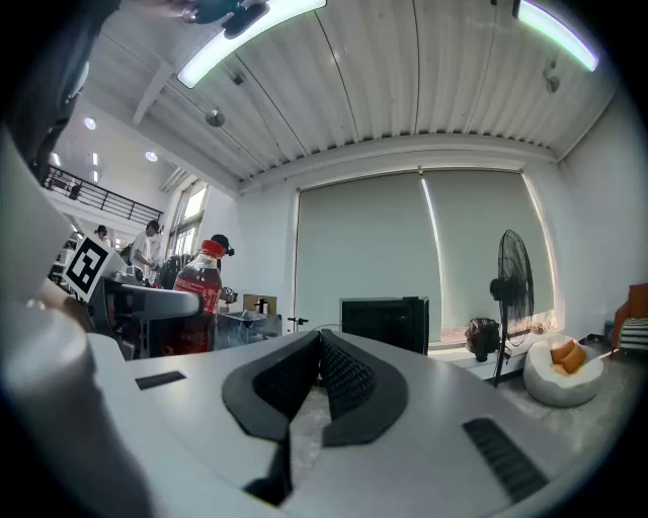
Give me the depth of point (290, 326).
1.78 metres
Estimate how far from the lens point (344, 187) is.
2.01 metres
Estimate the camera's range to point (311, 169).
2.02 metres
Which one is more distant from the lens: point (222, 168) or point (213, 249)?
point (222, 168)
Looking at this photo, is point (332, 241) or point (237, 336) farther from where the picture was taken?
point (332, 241)
